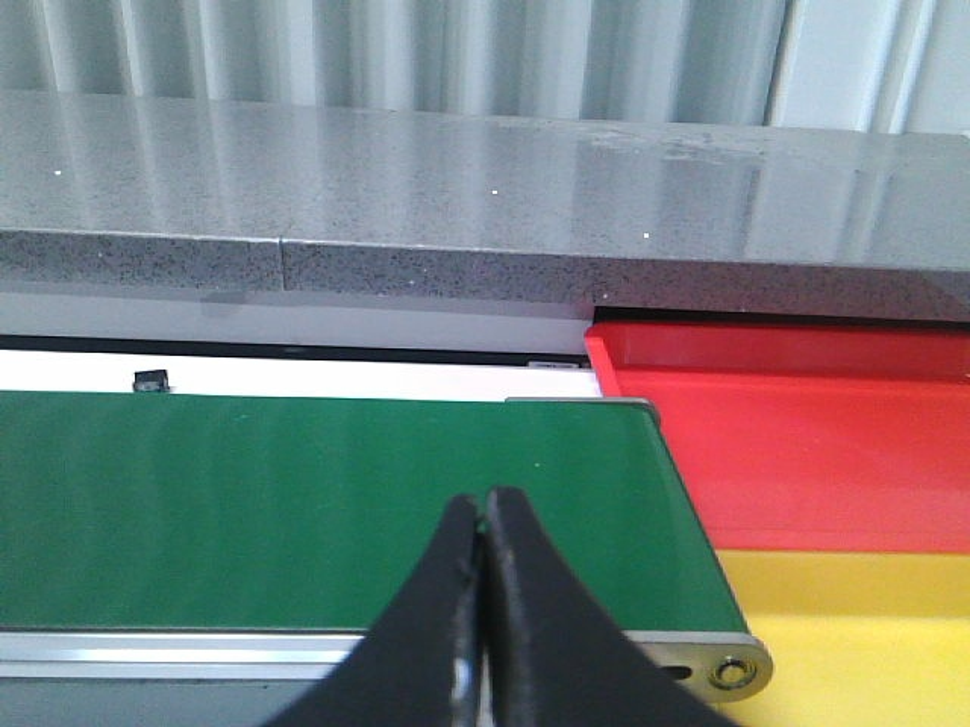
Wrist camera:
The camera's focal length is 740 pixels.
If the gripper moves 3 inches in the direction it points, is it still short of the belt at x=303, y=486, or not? Yes.
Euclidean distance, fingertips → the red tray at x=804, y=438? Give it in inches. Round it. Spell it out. Seventeen inches.
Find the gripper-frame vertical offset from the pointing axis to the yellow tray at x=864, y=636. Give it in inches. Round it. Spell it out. Down by seven inches.
